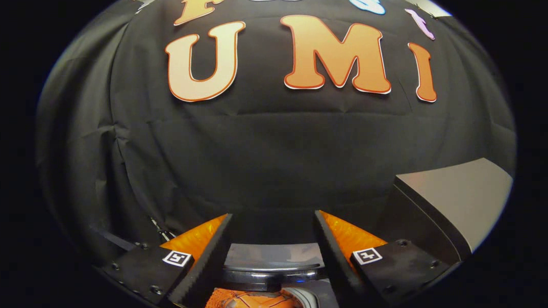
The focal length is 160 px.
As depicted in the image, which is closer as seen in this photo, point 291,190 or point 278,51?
point 278,51

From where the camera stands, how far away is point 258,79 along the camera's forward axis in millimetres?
413

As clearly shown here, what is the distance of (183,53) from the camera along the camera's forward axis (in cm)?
38.3

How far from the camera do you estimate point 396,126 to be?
44.0 cm

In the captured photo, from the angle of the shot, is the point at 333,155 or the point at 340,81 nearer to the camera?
the point at 340,81

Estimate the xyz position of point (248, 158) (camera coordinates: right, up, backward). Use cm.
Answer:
(-8.0, -1.8, -51.0)

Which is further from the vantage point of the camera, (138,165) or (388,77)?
(138,165)

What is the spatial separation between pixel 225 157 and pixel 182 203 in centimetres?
38.8

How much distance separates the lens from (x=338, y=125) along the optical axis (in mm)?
448

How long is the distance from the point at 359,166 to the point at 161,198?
32.57 inches

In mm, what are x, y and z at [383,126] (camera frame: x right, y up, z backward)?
(357, 98, -442)

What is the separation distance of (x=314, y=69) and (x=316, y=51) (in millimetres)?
66

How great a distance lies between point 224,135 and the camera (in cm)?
48.8

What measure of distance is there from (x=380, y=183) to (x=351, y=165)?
0.176 m

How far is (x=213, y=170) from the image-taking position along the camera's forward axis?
1.785ft

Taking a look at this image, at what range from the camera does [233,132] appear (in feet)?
1.578

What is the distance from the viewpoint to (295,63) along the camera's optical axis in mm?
383
